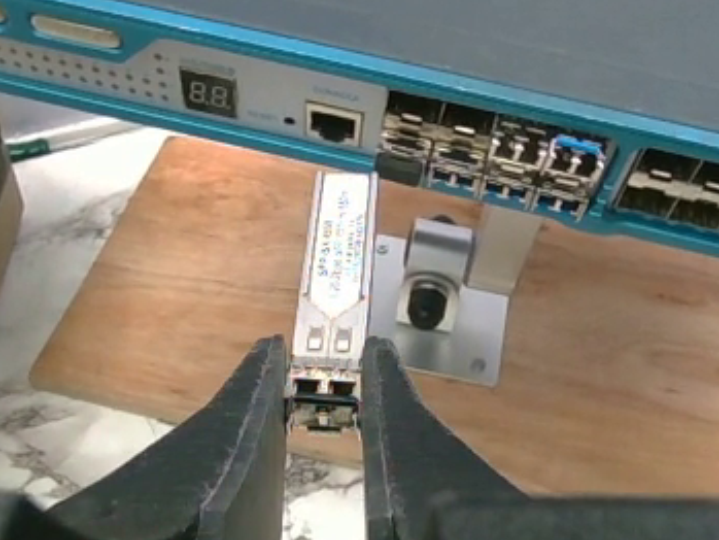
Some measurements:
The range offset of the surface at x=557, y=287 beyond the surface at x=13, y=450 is 3 inches.
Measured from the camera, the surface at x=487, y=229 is 17 inches away.
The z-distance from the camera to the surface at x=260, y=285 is 21 inches.
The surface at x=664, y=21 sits 9 inches from the camera.
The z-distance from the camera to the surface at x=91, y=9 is 8 inches.
